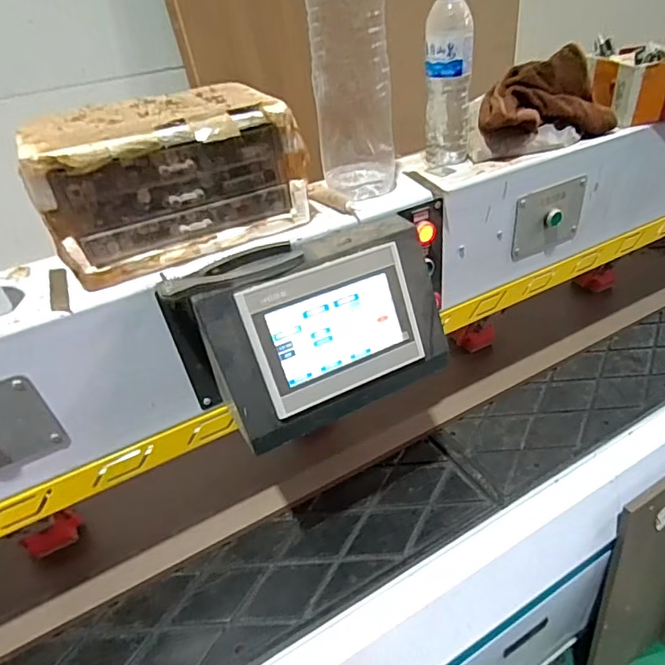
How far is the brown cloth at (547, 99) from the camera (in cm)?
75.0
